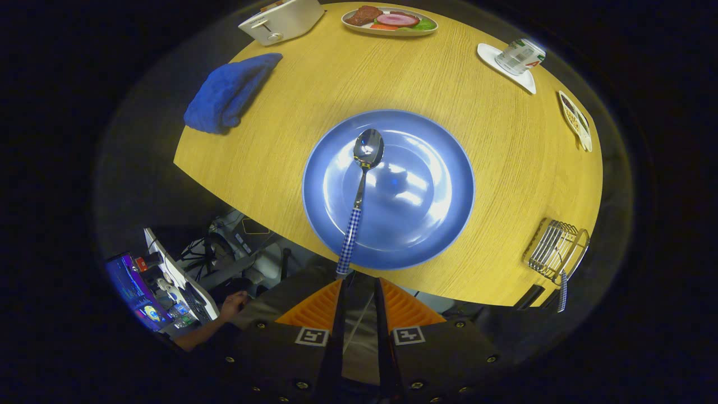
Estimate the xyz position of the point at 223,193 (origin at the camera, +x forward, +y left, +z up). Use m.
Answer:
(0.263, 0.253, 0.032)

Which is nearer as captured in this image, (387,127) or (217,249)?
(387,127)

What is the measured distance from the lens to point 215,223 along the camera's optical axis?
0.995 m

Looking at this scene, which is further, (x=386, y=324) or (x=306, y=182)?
(x=306, y=182)

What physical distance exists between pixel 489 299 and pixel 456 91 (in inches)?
16.00

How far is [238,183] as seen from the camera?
0.836 feet

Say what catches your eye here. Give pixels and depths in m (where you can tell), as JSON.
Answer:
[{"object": "wire cutlery holder", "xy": [555, 249]}, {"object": "blue plate", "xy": [449, 224], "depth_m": 0.214}, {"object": "spoon", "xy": [359, 188], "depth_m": 0.221}, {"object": "tabletop", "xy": [505, 146], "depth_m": 0.198}]

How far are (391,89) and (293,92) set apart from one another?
0.153 metres

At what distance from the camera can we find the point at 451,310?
1.023m

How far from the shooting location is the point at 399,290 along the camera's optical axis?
122 millimetres

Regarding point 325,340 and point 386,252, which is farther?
point 386,252

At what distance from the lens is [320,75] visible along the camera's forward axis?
211 millimetres

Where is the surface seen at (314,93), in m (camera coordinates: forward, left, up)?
(0.218, 0.073, 0.200)

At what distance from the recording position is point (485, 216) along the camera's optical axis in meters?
0.221

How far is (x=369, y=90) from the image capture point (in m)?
0.209

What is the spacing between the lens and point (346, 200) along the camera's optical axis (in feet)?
0.756

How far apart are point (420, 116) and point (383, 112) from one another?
1.78 inches

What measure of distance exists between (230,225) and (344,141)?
1179 mm
